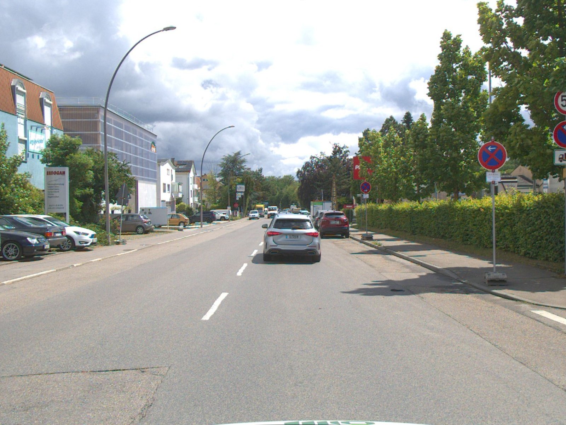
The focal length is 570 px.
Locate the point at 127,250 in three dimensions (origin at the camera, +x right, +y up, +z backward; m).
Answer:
(-6.99, -1.63, -26.01)

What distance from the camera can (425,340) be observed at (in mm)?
6803

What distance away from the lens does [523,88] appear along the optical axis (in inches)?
521

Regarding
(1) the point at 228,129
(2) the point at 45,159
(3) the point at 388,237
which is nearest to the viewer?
(3) the point at 388,237

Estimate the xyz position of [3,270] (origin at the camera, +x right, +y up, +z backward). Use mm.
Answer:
(-8047, -1600, -16722)

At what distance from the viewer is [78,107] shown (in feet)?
191

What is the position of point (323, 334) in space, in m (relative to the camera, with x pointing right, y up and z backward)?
(0.52, -1.48, -7.27)

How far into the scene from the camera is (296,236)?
1686cm

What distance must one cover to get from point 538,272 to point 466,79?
12004 mm

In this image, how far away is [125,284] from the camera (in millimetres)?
12894

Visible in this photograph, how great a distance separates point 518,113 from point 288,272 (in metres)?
7.20

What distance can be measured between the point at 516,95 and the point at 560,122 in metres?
1.30

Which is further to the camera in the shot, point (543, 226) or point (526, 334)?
point (543, 226)

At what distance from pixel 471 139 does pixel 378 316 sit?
16400 millimetres

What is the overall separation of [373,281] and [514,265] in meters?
4.28

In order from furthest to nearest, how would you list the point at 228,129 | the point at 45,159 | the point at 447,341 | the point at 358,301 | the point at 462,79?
the point at 228,129, the point at 45,159, the point at 462,79, the point at 358,301, the point at 447,341

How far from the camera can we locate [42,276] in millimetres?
15565

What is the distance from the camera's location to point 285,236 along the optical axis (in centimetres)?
1681

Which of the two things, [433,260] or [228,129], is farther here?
[228,129]

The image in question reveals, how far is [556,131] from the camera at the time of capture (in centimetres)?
1257

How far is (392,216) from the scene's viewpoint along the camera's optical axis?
120ft

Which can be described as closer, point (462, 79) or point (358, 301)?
point (358, 301)

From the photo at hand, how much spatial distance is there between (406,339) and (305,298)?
3528 mm
